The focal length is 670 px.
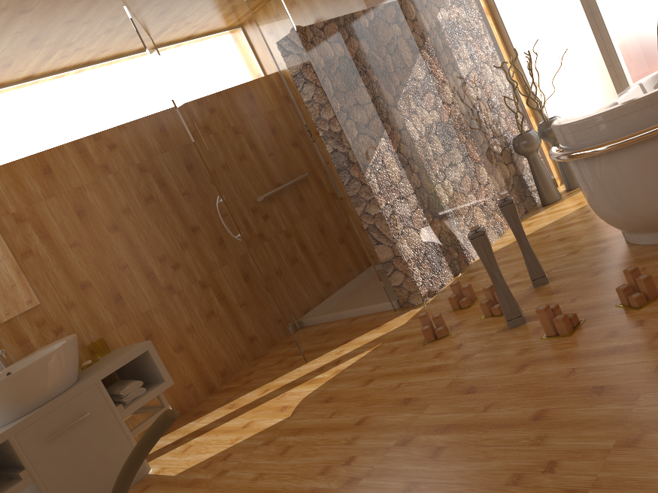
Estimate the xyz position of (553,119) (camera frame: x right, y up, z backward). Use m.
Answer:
(1.61, 0.91, -4.78)

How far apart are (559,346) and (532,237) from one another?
5.65ft

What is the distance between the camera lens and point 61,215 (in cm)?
384

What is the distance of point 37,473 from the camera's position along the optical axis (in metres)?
3.01

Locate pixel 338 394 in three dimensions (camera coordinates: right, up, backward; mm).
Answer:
(43, -703, -3164)

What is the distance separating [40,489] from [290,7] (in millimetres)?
2696

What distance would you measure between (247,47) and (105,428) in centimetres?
318

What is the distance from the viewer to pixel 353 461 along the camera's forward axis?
2437 mm

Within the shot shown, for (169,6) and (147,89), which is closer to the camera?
(169,6)

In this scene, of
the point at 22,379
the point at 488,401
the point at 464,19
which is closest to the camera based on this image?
the point at 488,401

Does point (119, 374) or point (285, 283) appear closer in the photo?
point (119, 374)

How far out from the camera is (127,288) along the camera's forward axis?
4.01m

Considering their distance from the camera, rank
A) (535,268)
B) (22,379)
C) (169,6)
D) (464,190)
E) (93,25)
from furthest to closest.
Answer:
(464,190) > (169,6) > (93,25) > (535,268) > (22,379)

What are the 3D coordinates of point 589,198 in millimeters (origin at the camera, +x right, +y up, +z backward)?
(1246, 229, -3172)

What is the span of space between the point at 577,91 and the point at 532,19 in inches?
24.6

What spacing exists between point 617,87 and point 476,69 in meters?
1.01

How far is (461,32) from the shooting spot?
186 inches

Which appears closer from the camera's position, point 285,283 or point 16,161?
point 16,161

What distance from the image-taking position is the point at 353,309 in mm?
4341

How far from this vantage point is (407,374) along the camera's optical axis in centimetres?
299

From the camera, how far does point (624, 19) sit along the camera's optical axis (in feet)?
14.9

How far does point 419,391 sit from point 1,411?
188cm

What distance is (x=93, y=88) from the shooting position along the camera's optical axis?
169 inches
